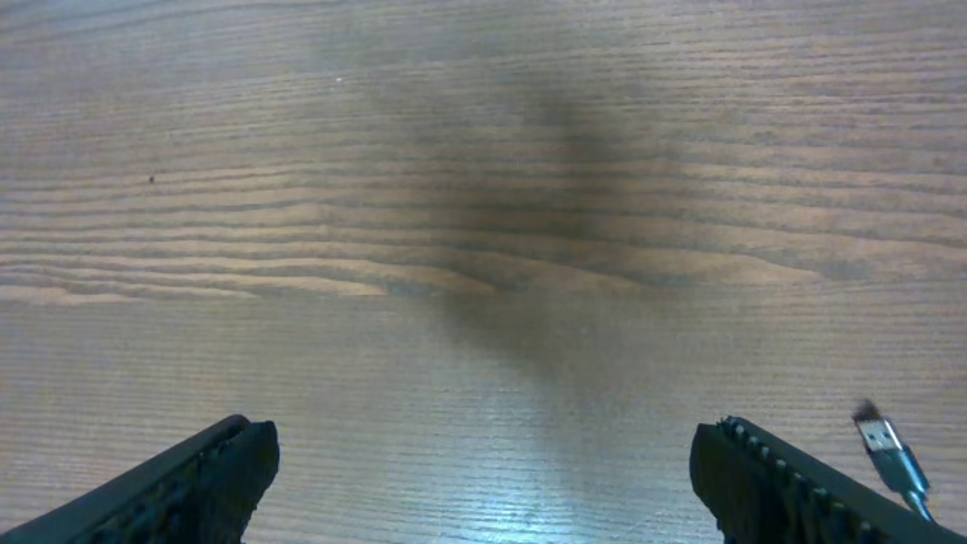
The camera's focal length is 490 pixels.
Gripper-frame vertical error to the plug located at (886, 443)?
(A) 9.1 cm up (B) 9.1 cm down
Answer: B
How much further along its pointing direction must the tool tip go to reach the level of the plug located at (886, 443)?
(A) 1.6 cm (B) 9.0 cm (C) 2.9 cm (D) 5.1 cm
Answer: B
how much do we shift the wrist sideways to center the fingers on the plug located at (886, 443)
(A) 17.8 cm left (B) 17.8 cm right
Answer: B
